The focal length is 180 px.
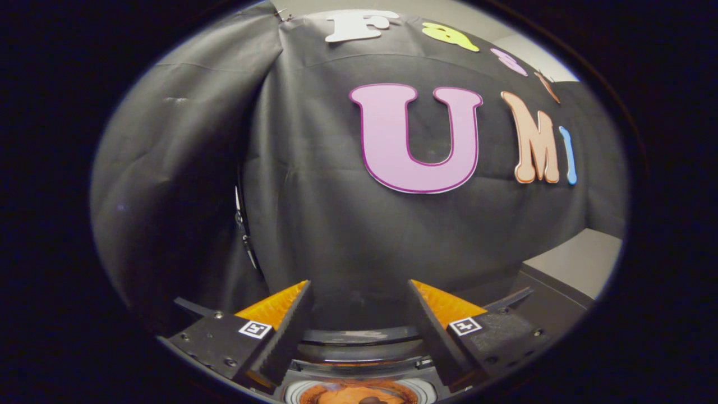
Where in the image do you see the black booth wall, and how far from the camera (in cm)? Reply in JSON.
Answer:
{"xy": [336, 235], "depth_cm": 42.4}

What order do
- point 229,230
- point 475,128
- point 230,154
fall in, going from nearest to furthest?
point 230,154 → point 229,230 → point 475,128

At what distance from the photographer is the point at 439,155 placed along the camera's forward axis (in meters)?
0.375

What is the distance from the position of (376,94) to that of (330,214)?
1.114ft

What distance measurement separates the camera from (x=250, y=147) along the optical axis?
0.290 meters

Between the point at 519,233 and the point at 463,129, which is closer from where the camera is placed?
the point at 463,129

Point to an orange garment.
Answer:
[350, 394]

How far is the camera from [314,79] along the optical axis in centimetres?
34.4

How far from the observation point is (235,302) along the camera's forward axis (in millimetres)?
257

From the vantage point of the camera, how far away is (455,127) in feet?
1.129

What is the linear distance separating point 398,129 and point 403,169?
10.4 cm

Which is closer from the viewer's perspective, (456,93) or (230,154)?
(230,154)

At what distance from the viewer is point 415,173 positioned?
39.2cm

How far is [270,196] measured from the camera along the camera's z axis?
0.308m

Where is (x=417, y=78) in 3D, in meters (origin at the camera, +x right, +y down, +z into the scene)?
(0.128, -0.363, 0.322)

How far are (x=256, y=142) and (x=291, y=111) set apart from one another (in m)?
0.136

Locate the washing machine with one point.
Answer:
[359,359]

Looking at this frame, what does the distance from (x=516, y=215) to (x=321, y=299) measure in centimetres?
61.9

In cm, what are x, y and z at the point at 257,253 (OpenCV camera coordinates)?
(-21.5, 10.1, 31.5)

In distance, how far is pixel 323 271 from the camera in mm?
434
